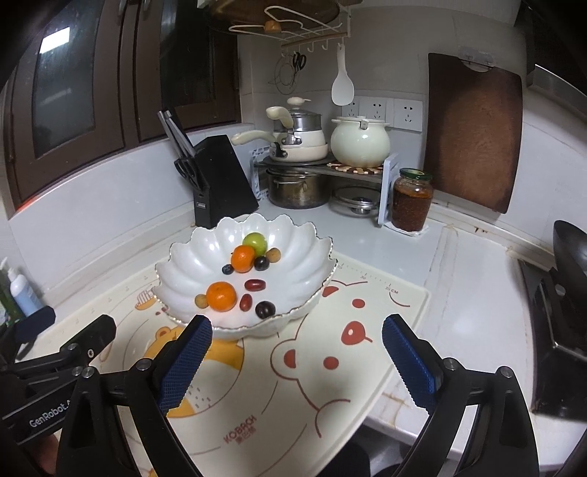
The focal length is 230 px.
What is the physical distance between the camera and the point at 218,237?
0.431m

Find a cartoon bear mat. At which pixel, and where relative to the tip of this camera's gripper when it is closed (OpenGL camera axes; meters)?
(330, 389), offset (0.038, -0.121, -0.095)

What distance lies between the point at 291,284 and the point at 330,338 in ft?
0.375

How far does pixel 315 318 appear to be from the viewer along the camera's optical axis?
31.8 cm

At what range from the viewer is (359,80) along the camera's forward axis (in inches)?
20.37

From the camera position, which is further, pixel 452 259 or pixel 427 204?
pixel 427 204

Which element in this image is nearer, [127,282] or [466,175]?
[127,282]

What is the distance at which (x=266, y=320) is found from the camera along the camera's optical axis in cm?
22.4

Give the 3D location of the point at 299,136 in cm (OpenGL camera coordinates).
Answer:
(0.6, 30.9, -54.9)

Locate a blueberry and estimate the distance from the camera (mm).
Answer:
[228,269], 390 mm

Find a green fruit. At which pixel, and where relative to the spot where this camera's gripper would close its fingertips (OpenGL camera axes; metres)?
(254, 239), offset (-0.078, 0.060, -0.278)

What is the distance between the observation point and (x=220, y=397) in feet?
0.707

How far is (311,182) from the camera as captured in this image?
604 millimetres

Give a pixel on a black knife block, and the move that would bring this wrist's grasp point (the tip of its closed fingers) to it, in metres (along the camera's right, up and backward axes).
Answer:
[224, 179], offset (-0.179, 0.214, -0.386)

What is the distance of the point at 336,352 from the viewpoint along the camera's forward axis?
26.8 centimetres

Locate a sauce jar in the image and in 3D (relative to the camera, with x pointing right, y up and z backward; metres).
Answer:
[412, 200], at (0.267, 0.121, -0.467)

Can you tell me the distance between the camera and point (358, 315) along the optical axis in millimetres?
318

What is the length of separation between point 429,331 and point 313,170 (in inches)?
17.75

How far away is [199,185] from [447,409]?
22.24 inches

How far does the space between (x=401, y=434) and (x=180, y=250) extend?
1.435ft

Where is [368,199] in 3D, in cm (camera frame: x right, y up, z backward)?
(18.9, 14.1, -56.6)

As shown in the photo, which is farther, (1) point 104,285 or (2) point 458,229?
(2) point 458,229

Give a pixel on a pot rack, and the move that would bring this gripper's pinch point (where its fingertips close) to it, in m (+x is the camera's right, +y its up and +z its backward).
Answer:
[323, 161], offset (0.072, 0.285, -0.455)
